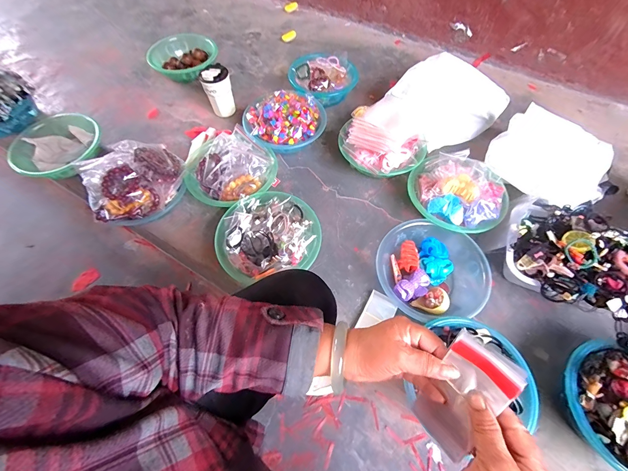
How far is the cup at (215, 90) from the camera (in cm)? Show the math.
Opposite edges: (209, 65), (232, 115)
Actual size ≈ 17.5 cm
Size in pixels = √((232 - 209)² + (115 - 65)²) = 55 px
Focal length ≈ 290 px
Depth = focal length · actual size / size in pixels = 290 · 17.5 / 55 = 92.3 cm
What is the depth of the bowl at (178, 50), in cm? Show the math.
Opposite edges: (145, 57), (217, 57)
Actual size ≈ 25.5 cm
Size in pixels = 217 - 145 = 72 px
Depth = focal length · actual size / size in pixels = 290 · 25.5 / 72 = 102.7 cm
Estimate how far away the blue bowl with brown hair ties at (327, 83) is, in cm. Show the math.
Opposite edges: (287, 79), (358, 79)
Actual size ≈ 23.9 cm
Size in pixels = 358 - 287 = 71 px
Depth = focal length · actual size / size in pixels = 290 · 23.9 / 71 = 97.6 cm
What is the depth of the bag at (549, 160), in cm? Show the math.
Opposite edges: (491, 139), (601, 197)
Actual size ≈ 33.3 cm
Size in pixels = √((601 - 491)² + (197 - 139)²) = 124 px
Depth = focal length · actual size / size in pixels = 290 · 33.3 / 124 = 77.9 cm
